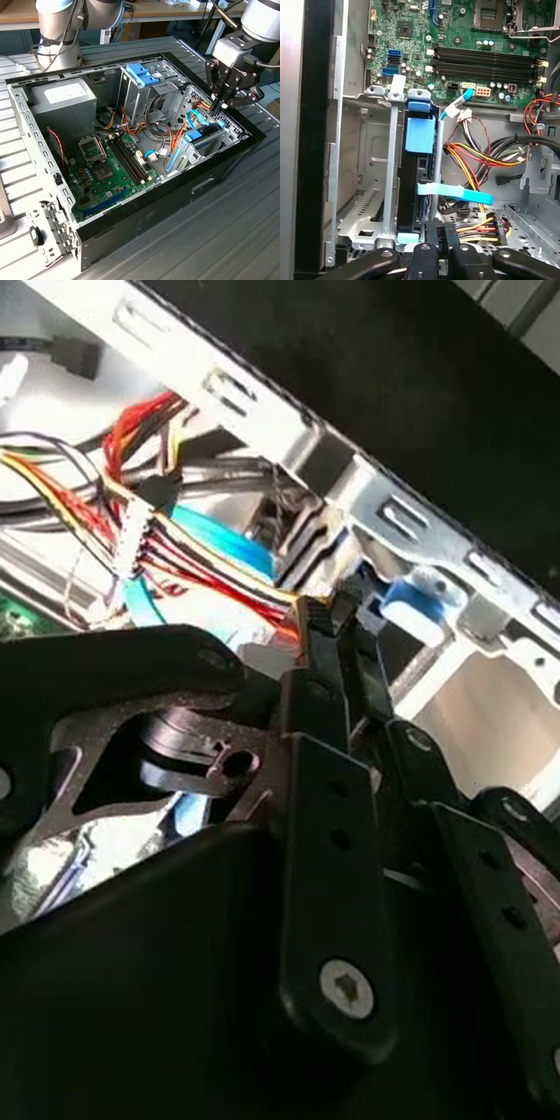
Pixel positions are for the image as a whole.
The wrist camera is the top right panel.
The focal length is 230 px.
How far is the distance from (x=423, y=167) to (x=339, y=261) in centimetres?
9.6

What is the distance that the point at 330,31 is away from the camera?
15.8 cm

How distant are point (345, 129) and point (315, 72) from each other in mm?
108

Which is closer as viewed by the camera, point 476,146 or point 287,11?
point 476,146

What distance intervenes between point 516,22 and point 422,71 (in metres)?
0.140

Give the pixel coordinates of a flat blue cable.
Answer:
(456, 193)

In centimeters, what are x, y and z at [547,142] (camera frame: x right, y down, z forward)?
(14.3, 0.3, 25.2)

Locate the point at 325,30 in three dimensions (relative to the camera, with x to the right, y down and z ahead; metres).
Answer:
(-0.063, -0.074, 0.157)

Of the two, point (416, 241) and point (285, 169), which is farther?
point (285, 169)

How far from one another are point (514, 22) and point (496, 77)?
7.5 centimetres

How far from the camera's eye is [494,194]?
0.340 m

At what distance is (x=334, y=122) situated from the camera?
169 mm

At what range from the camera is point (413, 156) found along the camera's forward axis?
18.3cm

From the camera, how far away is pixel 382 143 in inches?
13.17

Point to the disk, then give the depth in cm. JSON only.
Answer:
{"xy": [418, 175], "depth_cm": 18.5}

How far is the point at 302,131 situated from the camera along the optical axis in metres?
0.163

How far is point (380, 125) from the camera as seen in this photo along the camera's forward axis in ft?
1.090

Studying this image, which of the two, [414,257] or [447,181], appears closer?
[414,257]

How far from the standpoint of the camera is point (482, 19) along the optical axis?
306mm
